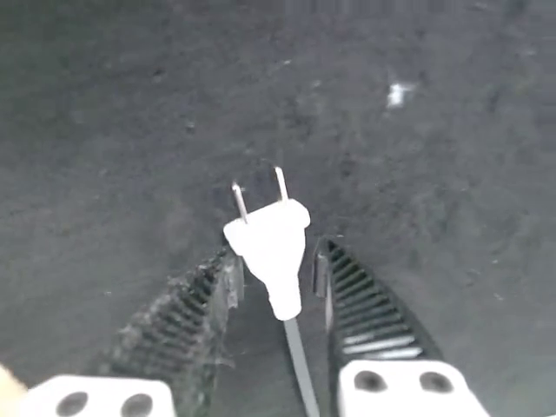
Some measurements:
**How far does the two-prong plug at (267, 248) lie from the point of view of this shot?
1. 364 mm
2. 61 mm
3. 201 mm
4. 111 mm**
4.

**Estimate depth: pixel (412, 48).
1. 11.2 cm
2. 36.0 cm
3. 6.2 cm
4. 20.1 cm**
1.

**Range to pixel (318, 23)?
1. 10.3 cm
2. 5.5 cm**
1.

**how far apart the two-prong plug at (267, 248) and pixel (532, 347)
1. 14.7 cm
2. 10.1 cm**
1.

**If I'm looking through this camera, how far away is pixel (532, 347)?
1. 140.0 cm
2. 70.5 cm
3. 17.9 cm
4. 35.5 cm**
3.

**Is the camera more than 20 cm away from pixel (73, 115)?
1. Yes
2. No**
2.

